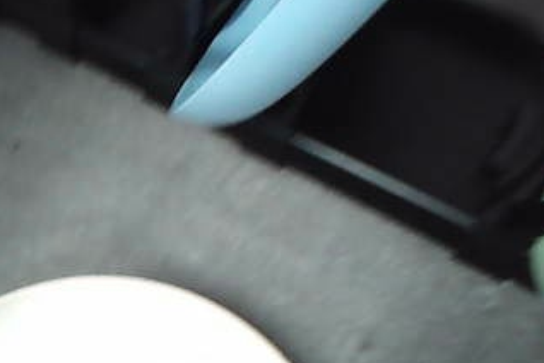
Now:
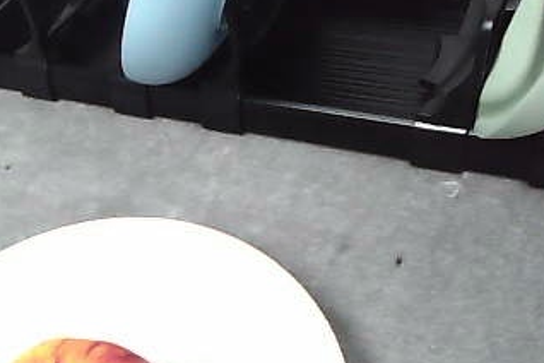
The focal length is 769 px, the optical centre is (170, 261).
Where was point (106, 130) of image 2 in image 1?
[132, 122]
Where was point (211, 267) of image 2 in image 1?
[231, 359]
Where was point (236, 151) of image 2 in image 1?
[273, 190]
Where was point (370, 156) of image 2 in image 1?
[412, 234]
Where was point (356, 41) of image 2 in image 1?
[425, 74]
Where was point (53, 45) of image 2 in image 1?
[82, 2]
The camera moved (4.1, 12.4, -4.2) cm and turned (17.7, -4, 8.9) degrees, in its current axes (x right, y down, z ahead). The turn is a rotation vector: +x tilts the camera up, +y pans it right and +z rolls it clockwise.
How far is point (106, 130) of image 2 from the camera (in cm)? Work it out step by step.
Match in image 1: (132, 122)
Lens distortion: small
Corrected for the turn = (132, 122) rotated by (-17.7, 4, -8.9) degrees = (184, 364)
Disparity in y = 364 - 130 = 234 px
Pixels from centre = 364 - 261 = 103 px
Depth = (focal length * move down - pixels from centre * move ahead) / disparity = (769 * 12.4 - 103 * (-4.2)) / 234 = (9535.6 - (-432.6)) / 234 = 9968.2 / 234 = 42.6 cm
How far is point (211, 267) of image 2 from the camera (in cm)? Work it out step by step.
Match in image 1: (231, 359)
Lens distortion: small
Corrected for the turn = (231, 359) rotated by (-17.7, 4, -8.9) degrees = (330, 603)
Disparity in y = 603 - 267 = 336 px
Pixels from centre = 603 - 261 = 342 px
Depth = (focal length * move down - pixels from centre * move ahead) / disparity = (769 * 12.4 - 342 * (-4.2)) / 336 = (9535.6 - (-1436.4)) / 336 = 10972 / 336 = 32.7 cm
